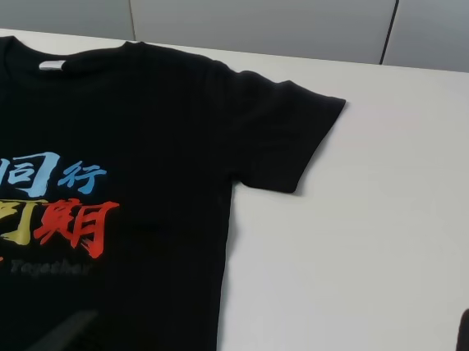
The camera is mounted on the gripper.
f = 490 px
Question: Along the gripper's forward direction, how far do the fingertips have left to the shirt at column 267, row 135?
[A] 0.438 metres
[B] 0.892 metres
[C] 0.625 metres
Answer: A

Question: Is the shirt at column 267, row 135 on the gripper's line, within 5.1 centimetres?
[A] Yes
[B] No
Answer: B

